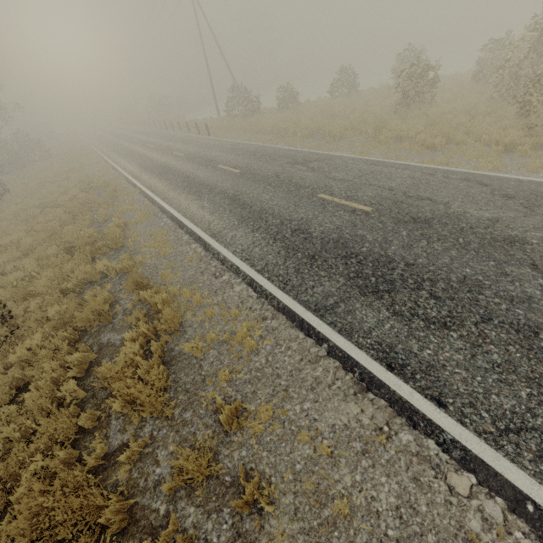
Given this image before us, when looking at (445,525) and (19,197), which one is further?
(19,197)

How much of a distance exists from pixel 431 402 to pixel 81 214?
1441 centimetres

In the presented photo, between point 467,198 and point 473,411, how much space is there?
5.56 m

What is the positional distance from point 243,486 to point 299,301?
9.79ft

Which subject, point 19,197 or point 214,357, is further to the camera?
point 19,197

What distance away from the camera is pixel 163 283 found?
23.0 ft

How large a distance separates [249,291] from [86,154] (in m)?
32.7

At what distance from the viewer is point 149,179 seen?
586 inches

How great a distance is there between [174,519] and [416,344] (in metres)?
3.81

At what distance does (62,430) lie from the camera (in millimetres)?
4168

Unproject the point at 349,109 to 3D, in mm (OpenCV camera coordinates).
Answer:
(5172, -10706, 17891)

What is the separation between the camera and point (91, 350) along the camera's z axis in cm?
557

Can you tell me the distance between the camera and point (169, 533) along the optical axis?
9.75 ft

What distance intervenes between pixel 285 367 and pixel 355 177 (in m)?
7.28

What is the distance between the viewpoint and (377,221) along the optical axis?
6742mm

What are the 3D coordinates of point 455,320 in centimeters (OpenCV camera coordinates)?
(283, 75, 418)

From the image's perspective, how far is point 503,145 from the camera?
9.17 metres

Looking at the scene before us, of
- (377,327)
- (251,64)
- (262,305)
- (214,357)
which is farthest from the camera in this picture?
(251,64)

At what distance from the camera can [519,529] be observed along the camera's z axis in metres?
2.55

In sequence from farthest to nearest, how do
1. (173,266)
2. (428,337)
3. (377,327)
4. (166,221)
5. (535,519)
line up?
(166,221) → (173,266) → (377,327) → (428,337) → (535,519)

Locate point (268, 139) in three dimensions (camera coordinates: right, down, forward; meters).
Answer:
(-0.19, -8.32, 17.12)

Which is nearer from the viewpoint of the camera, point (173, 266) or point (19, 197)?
point (173, 266)

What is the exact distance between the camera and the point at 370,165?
10.0m
